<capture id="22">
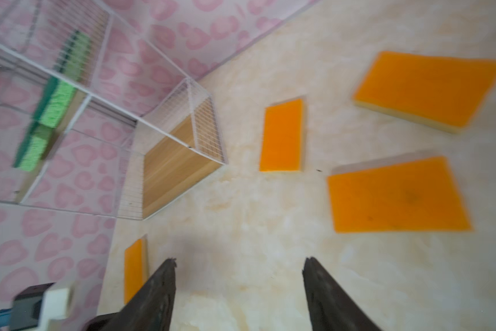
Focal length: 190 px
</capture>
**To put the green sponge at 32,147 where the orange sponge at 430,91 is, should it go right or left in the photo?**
right

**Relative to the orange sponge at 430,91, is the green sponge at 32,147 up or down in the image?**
down

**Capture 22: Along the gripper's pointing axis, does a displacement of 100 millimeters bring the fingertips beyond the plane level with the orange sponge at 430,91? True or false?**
False

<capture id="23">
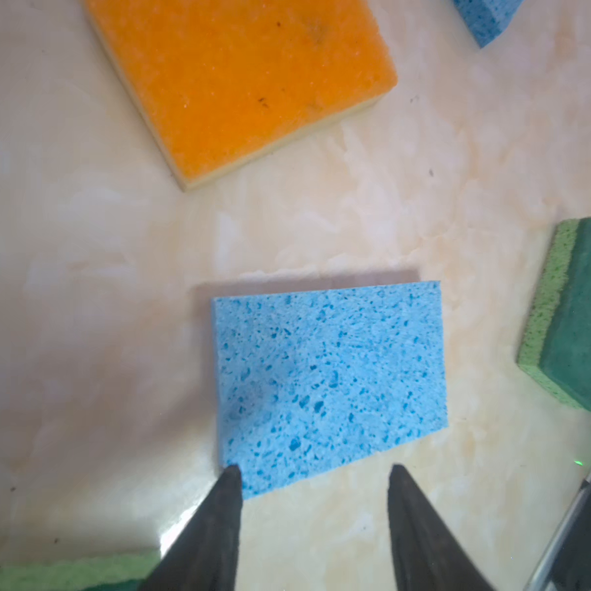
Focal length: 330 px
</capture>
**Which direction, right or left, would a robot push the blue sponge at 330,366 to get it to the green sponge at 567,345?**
right

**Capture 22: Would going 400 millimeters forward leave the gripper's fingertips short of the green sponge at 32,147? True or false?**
False

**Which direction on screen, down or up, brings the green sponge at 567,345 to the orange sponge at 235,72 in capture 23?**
up

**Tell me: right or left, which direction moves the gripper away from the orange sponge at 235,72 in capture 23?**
right

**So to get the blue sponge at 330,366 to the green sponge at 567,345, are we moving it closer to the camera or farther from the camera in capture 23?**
farther

